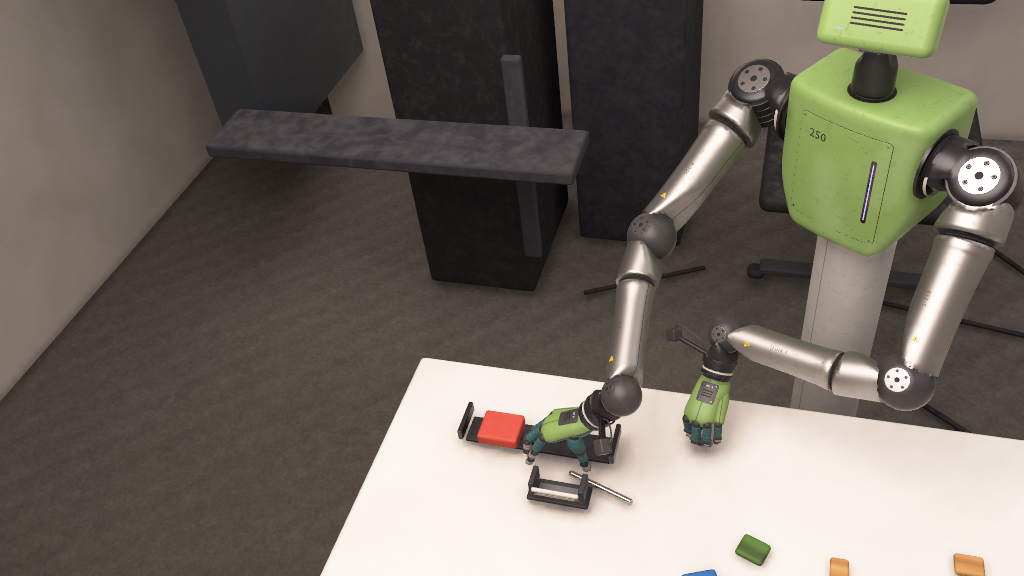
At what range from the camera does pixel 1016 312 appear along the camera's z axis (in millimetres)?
2912

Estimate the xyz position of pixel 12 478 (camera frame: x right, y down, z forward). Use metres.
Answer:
(-1.580, 0.603, 2.843)

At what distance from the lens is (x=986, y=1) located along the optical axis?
256.2 cm

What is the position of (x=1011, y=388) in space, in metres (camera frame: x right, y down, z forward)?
(1.496, 0.301, 2.692)

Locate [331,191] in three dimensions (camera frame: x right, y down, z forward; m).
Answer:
(-0.768, -0.410, 3.821)

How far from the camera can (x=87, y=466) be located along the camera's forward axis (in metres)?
2.85

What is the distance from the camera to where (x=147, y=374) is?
3124mm

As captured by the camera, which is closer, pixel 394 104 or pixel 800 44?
pixel 394 104

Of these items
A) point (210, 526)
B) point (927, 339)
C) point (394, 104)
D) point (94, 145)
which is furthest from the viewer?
point (94, 145)

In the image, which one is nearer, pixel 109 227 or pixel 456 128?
pixel 456 128

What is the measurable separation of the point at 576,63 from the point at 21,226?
78.12 inches

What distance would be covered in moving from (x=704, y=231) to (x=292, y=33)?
1669mm

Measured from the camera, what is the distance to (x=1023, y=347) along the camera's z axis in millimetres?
2802

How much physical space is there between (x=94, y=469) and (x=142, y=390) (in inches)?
12.90

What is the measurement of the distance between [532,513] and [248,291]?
6.632ft

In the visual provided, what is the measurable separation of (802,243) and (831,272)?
1518 mm

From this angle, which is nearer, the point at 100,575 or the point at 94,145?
the point at 100,575

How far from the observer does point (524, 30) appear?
2734 millimetres

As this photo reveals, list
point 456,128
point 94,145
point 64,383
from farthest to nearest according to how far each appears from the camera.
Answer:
point 94,145 > point 64,383 > point 456,128

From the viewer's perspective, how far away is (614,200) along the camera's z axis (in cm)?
325.0

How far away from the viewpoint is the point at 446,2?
2.52m

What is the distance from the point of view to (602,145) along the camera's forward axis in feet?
10.18

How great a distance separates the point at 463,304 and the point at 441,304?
0.265ft
